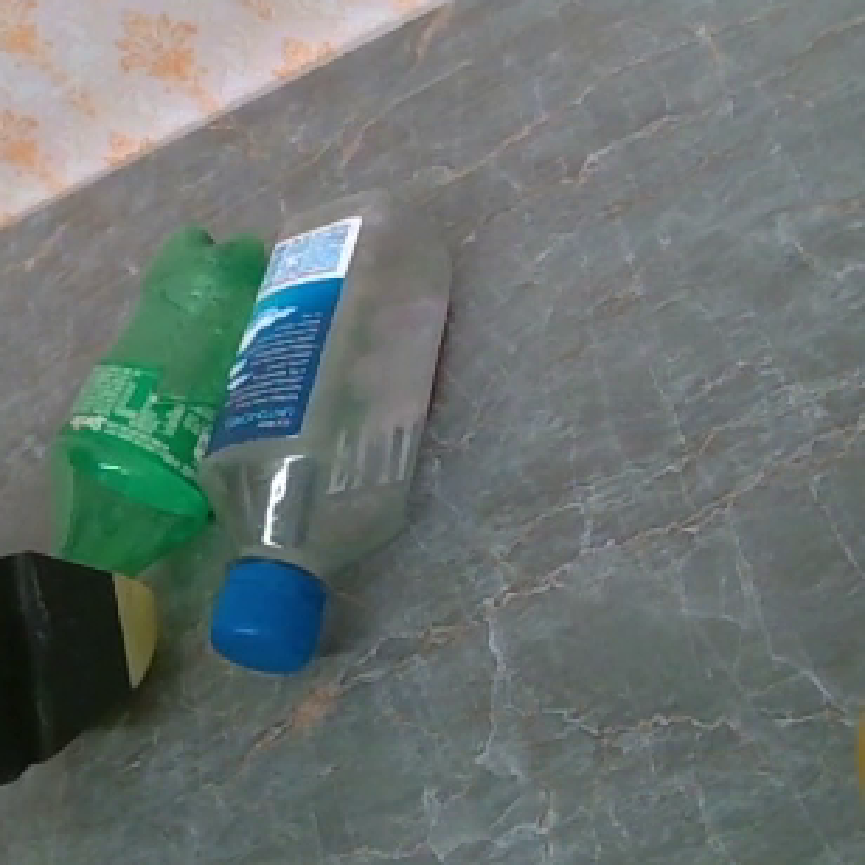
Toward the blue cap located at 271,608, the green bottle must move in the image in this vertical direction: down.
For the green bottle to get to the blue cap located at 271,608, it must be dragged across the image to the right.
